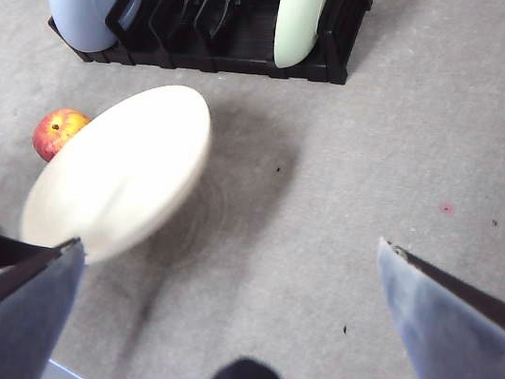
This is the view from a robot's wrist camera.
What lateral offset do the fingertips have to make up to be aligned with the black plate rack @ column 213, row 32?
Left: 0.034 metres.
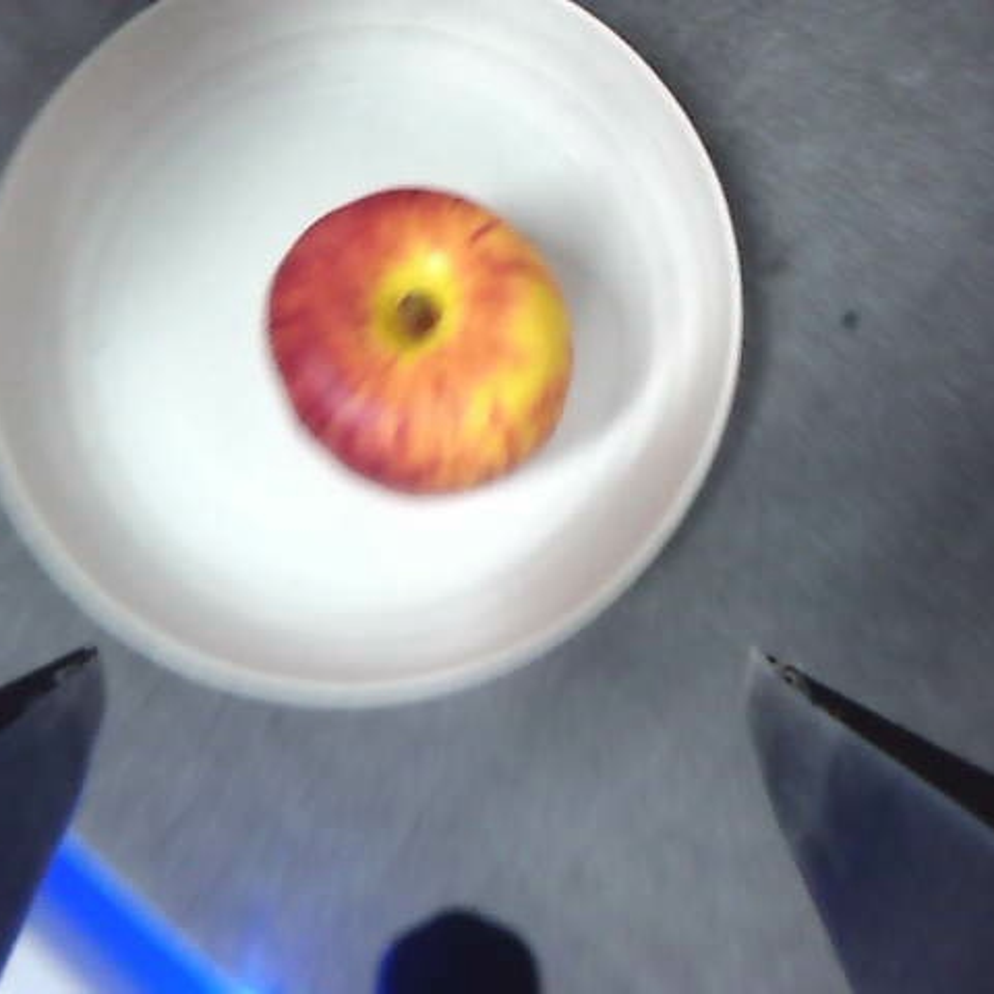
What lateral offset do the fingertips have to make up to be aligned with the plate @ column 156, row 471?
Left: 0.083 metres.
